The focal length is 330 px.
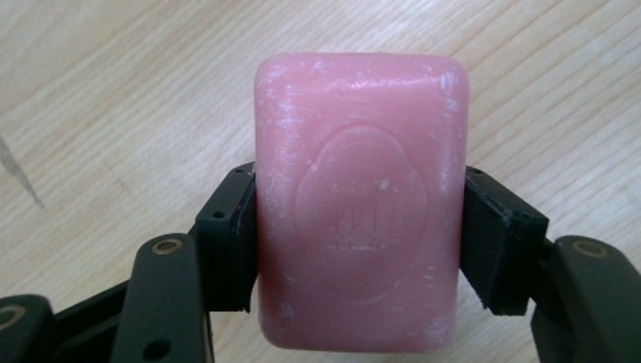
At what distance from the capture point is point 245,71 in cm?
12.4

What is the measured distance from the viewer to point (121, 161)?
133mm

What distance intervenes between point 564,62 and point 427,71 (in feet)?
0.256

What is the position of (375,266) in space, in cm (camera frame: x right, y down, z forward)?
(1.3, 2.0, 7.7)

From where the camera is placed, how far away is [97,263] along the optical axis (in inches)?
5.54

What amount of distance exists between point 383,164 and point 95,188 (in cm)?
12.5

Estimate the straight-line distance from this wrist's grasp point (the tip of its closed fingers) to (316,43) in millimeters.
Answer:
55

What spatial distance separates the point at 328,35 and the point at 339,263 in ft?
0.277

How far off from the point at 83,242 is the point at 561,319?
16.7 cm

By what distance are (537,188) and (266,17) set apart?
119 millimetres

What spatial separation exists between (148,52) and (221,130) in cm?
4.1

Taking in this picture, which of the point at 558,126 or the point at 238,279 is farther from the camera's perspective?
the point at 558,126

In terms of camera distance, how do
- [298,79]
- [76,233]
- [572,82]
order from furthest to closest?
[76,233]
[572,82]
[298,79]

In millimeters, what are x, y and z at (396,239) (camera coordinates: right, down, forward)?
(18, 13, 76)

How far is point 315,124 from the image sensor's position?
0.070m

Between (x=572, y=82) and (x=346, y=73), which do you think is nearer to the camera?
(x=346, y=73)

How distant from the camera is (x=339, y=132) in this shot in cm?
7.1

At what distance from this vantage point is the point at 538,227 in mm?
66

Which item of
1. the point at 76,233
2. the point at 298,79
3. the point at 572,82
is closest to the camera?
the point at 298,79

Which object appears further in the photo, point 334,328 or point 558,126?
point 558,126

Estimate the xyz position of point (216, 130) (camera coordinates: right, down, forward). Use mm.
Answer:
(-41, -20, 128)

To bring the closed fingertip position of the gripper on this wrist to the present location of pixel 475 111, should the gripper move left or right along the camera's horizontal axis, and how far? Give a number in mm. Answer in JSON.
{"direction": "right", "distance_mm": 47}

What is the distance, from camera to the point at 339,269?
0.078 meters

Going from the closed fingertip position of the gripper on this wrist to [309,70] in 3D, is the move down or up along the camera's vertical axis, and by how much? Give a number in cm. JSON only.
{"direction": "up", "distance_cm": 2.6}

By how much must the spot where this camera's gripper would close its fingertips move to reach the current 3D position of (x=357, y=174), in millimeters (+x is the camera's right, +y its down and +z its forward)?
(-2, -4, -39)

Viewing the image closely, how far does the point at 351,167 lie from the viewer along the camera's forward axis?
72 mm

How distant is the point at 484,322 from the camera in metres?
0.130
